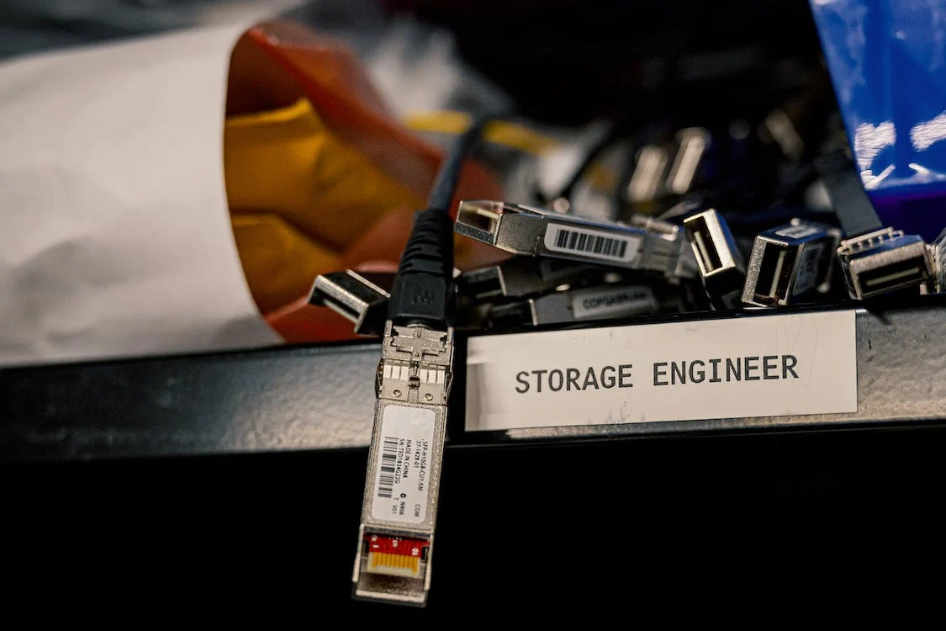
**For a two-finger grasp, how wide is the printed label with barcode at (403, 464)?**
about 1.0 centimetres

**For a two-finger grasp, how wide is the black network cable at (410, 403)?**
about 1.3 centimetres

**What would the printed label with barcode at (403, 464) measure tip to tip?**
about 2.2 centimetres

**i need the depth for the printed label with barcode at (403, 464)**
about 22.9 centimetres

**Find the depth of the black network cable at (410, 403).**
about 23.3 centimetres

